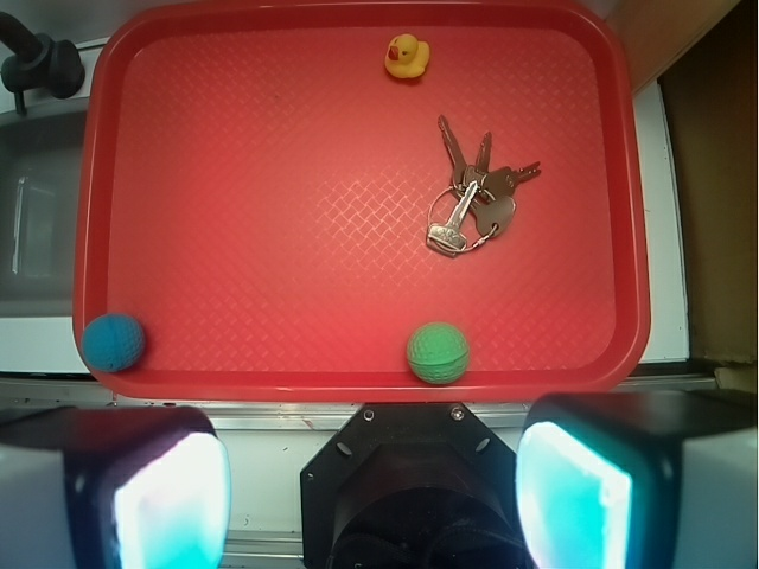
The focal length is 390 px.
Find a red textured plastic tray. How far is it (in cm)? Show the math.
Position in the image: (355, 383)
Edges: (81, 201), (640, 201)
Size in pixels = 640 - 81 = 559 px
Actual size ≈ 41.5 cm
Distance from the camera = focal length × actual size / size in pixels = 390 × 41.5 / 559 = 29.0 cm
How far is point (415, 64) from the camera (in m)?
0.287
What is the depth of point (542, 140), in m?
0.292
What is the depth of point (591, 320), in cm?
28.2
